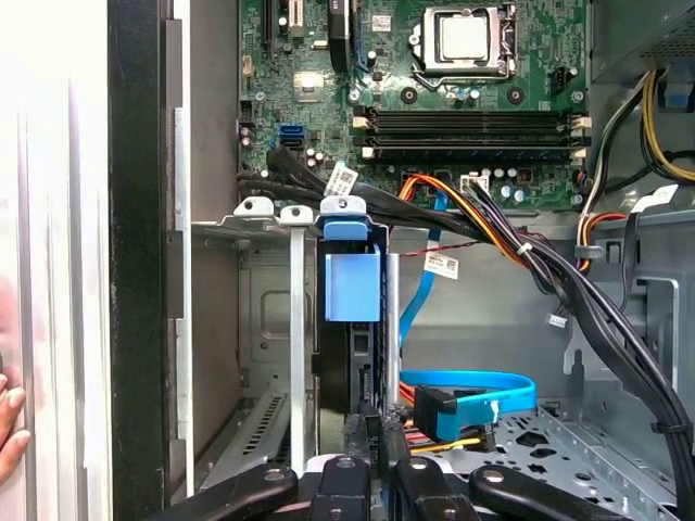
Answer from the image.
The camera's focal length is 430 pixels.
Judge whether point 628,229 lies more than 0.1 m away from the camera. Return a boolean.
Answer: true
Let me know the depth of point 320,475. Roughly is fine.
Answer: 0.11 m
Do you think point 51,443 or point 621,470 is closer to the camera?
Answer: point 621,470
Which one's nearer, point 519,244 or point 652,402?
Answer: point 652,402
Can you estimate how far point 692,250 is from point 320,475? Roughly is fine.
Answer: 0.21 m
